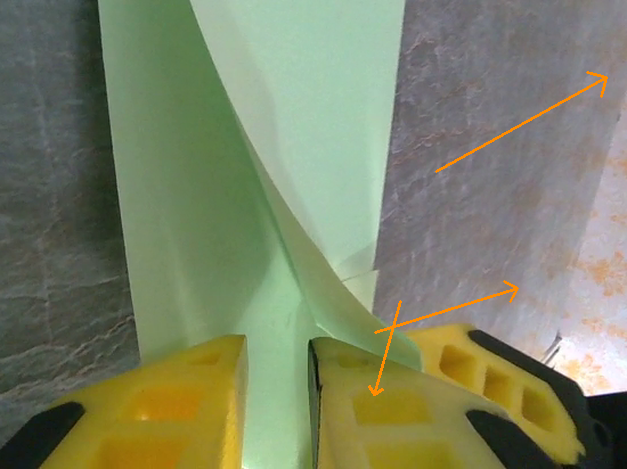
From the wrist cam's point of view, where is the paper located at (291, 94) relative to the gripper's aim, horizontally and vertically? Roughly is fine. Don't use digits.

right: zero inches, then up: two inches

